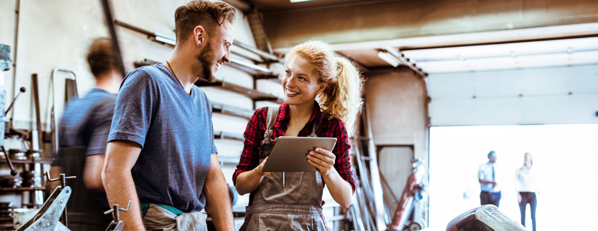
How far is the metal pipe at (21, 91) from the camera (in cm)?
316.0
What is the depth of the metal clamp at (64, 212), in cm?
112.2
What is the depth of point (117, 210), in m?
1.026
